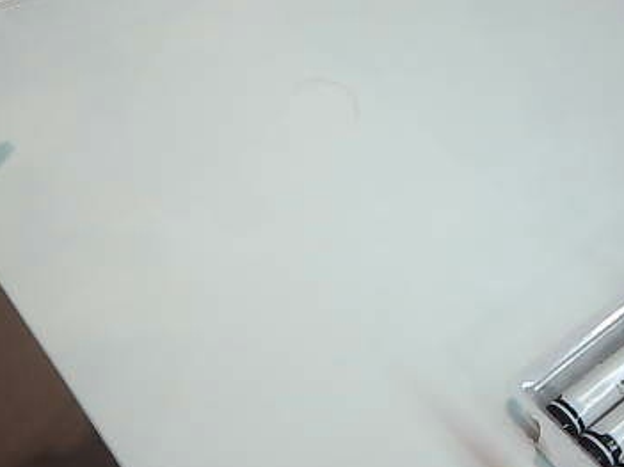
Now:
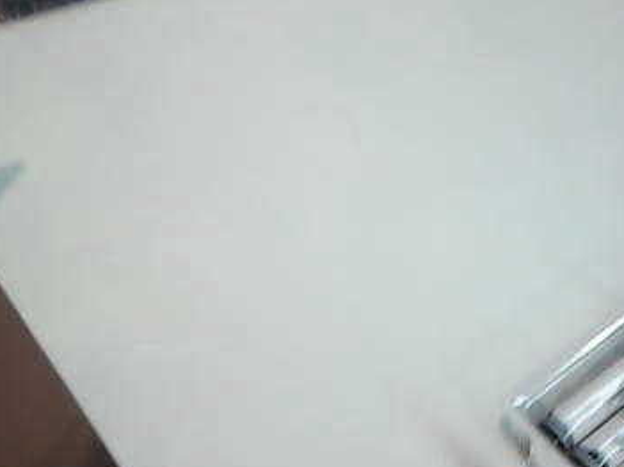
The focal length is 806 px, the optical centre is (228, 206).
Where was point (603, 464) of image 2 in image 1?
[616, 448]
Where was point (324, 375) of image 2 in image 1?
[325, 359]
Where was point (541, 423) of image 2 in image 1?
[551, 405]
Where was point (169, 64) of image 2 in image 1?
[163, 41]
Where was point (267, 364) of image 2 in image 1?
[266, 349]
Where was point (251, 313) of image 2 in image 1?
[249, 296]
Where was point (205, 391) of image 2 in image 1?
[201, 377]
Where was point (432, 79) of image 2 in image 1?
[435, 54]
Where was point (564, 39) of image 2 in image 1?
[571, 13]
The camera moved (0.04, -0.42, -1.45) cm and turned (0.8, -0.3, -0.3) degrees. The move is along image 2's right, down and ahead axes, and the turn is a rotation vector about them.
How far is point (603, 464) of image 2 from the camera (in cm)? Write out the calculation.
Same point in image 1: (616, 448)
Lens distortion: small
Without the rotation = (616, 448) rotated by (-0.8, 0.3, 0.3) degrees = (622, 463)
Parallax in x = 622 - 603 = 19 px
Pixels from centre = 622 - 228 = 394 px
Depth = (focal length * move right - pixels from centre * move ahead) / parallax = (806 * 0.04 - 394 * (-1.45)) / 19 = (32.24 - (-571.3)) / 19 = 603.54 / 19 = 31.8 cm
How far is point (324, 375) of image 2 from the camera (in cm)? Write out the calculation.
Same point in image 1: (325, 359)
Lens distortion: small
Without the rotation = (325, 359) rotated by (-0.8, 0.3, 0.3) degrees = (329, 371)
Parallax in x = 329 - 324 = 5 px, too small to triangulate
Estimated depth ≈ 37.7 cm
